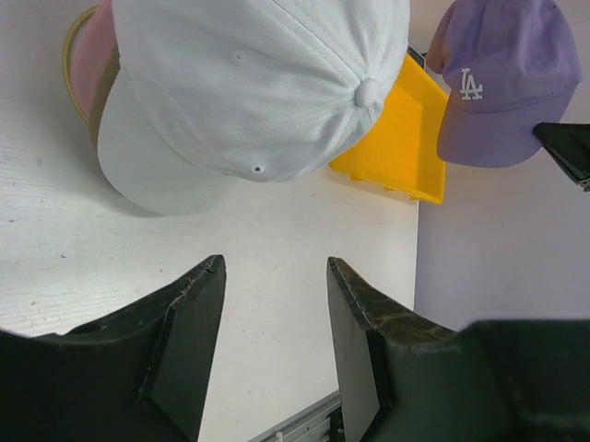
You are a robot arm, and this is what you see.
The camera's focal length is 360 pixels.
If a horizontal line swept down the image from its top edge, which would it touch first, the hat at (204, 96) or the white brim?
the hat
A scan reads the image's pixels row by row starting from the bottom. Which does it reach first, the white brim or the hat?
the white brim
The white brim never gets reached by a sideways scan starting at the image centre if the scan goes which way, left or right?
right
If the gripper sweeps from the far left of the camera view to the far right, does it pass the white brim before or after passing its current position?
before
